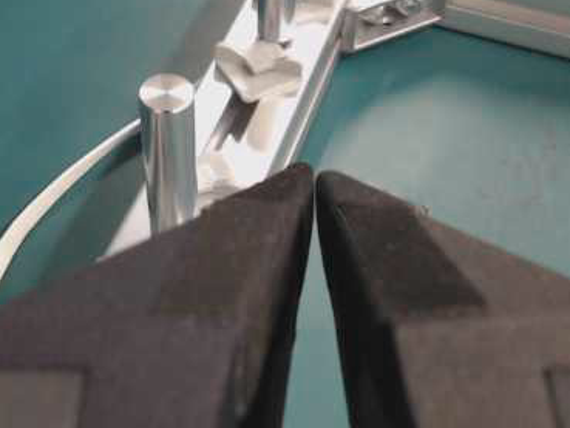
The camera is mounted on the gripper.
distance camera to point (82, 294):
0.105 m.
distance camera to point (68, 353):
0.093 m.
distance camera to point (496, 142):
0.317 m.
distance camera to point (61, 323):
0.097 m.
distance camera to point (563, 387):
0.081 m.
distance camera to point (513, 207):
0.300 m.
